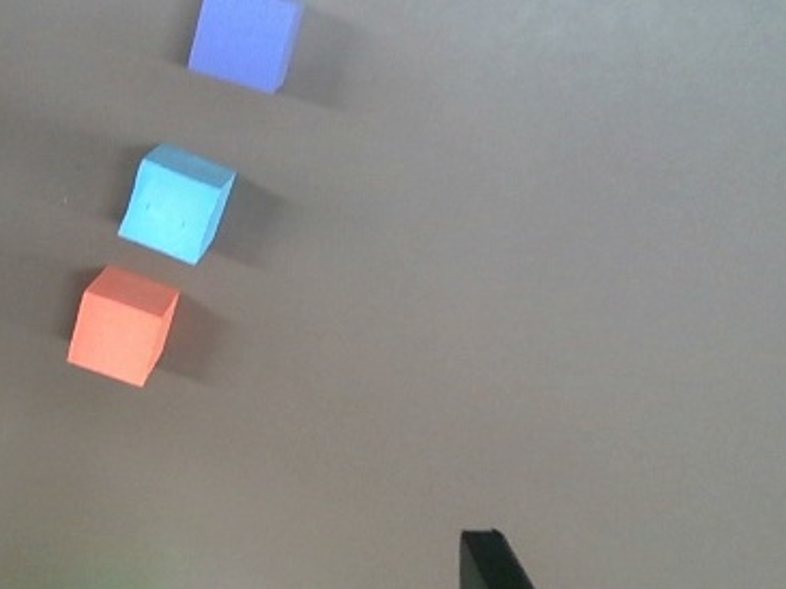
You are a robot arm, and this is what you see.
(1) In gripper-forward terms, how far away is the purple block at 243,37 from the tips (millimetres)? Number only.
Solution: 403
(2) the blue block at 179,200 less than 200 mm from the end effector fingertips
Solution: No
